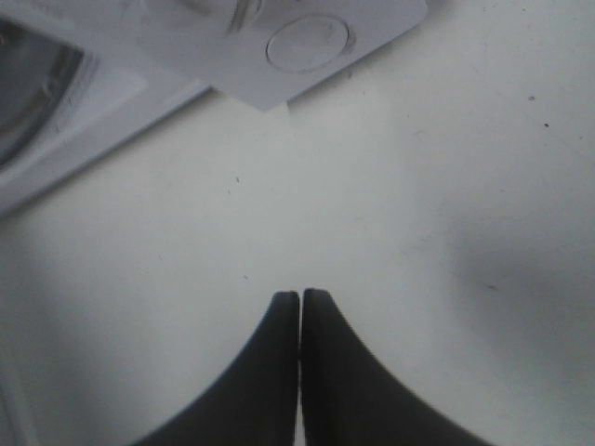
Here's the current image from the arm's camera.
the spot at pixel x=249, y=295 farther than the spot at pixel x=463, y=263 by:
5.5 centimeters.
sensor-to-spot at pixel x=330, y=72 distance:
21.9 centimeters.
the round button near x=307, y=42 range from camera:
19.4 centimeters.
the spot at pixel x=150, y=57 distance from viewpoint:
18.1 centimeters.
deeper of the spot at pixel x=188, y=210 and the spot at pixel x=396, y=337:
The spot at pixel x=188, y=210.
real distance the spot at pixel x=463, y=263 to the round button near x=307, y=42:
11.2 centimeters.
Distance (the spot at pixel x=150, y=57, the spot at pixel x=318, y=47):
6.9 centimeters.
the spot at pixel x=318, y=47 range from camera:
19.9 centimeters.
